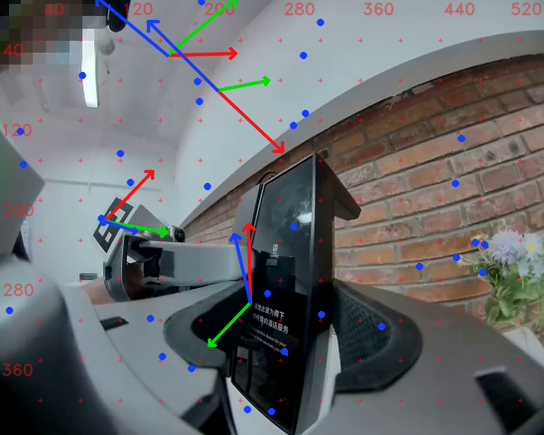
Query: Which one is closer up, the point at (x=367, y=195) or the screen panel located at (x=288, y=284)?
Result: The screen panel located at (x=288, y=284).
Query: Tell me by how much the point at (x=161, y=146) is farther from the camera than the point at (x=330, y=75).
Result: 203.3 cm.
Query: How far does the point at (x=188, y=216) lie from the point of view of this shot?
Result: 140.8 cm.
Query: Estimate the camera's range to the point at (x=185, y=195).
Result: 152.0 cm.
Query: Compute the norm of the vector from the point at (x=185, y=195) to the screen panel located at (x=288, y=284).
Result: 173.1 cm.
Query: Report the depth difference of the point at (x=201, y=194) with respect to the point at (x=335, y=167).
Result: 60.9 cm.
